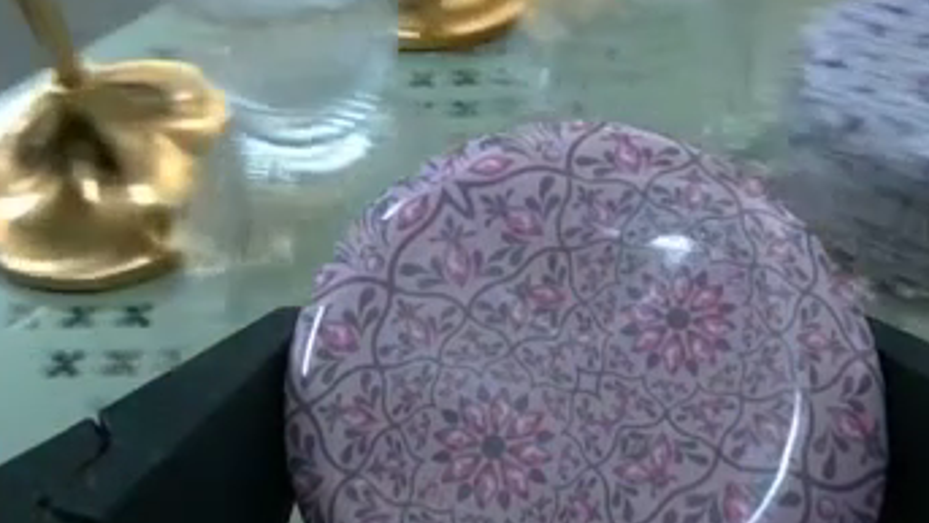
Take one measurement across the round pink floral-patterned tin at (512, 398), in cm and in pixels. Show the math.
Actual size ≈ 5.9 cm
Opposite edges: (288, 398), (881, 398)
Apparent size = 881 − 288 = 593 px
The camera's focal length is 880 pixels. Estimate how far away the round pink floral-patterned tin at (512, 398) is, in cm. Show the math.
Distance from the camera = focal length × actual size / apparent size = 880 × 5.9 / 593 = 8.8 cm
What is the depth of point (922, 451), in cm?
8.5
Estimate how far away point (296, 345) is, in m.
0.093
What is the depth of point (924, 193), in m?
0.152
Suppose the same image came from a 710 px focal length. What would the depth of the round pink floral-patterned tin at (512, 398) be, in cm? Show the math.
Distance from the camera = focal length × actual size / apparent size = 710 × 5.9 / 593 = 7.1 cm
